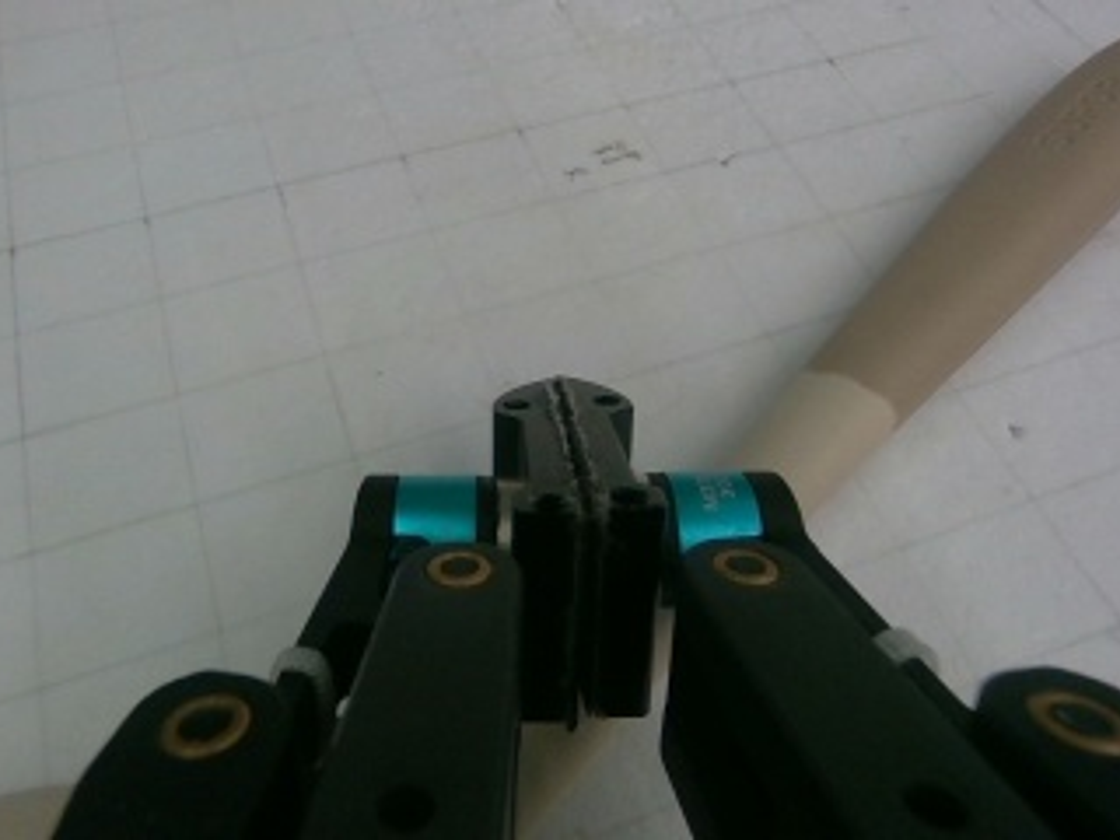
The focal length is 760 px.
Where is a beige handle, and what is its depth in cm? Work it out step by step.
Pixel: (1097, 134)
Edge pixels: (938, 210), (1025, 297)
Size in pixels = √((1025 − 938)² + (297 − 210)²) = 123 px
True size ≈ 2.0 cm
Depth = focal length × true size ÷ size in pixels = 760 × 2.0 ÷ 123 = 12.4 cm
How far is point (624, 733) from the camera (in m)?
0.09
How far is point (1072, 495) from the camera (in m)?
0.11
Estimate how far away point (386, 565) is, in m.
0.07
